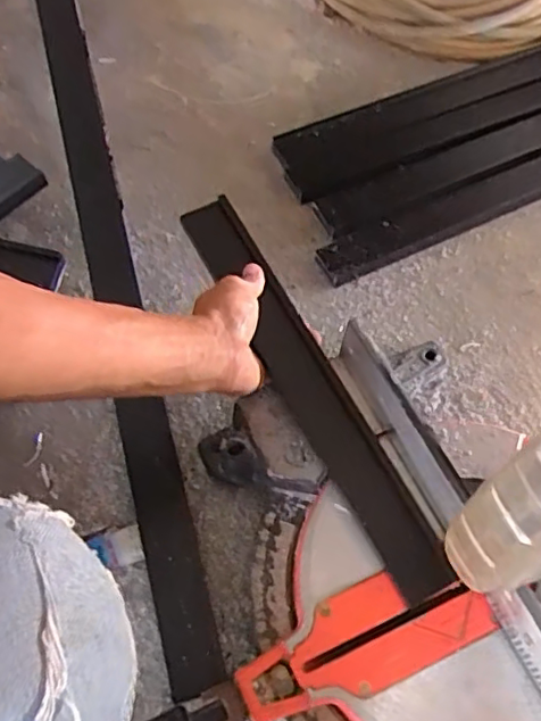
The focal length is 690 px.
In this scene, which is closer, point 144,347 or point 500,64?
point 144,347

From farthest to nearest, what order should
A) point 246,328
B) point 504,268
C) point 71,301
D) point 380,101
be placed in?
point 380,101 > point 504,268 > point 246,328 > point 71,301

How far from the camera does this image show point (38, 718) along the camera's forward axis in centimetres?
21.3

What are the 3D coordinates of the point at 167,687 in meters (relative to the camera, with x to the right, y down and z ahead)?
(-0.083, 0.262, 0.532)

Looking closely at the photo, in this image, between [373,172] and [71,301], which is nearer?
[71,301]

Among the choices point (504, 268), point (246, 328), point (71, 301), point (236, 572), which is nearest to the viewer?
point (71, 301)

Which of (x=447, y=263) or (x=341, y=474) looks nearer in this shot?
(x=341, y=474)

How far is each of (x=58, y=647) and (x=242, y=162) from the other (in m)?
0.674

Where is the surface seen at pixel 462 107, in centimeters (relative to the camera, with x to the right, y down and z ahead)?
(22.9, -30.0, 84.3)

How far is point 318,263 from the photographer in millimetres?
742

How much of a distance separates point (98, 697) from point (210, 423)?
0.429 m

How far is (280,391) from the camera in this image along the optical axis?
57.6 centimetres

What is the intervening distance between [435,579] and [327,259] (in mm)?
368

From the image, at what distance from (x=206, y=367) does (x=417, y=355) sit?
265 millimetres

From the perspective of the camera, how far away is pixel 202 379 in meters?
0.487

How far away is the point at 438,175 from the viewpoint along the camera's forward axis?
0.784m

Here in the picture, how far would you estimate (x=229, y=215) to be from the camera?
0.617 meters

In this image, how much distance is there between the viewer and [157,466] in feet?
1.926

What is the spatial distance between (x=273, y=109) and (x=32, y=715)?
756 mm

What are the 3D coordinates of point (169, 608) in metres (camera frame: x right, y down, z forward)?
(-0.082, 0.203, 0.545)

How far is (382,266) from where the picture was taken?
73.7 centimetres

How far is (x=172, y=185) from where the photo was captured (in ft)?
2.610

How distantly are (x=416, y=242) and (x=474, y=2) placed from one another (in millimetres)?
357
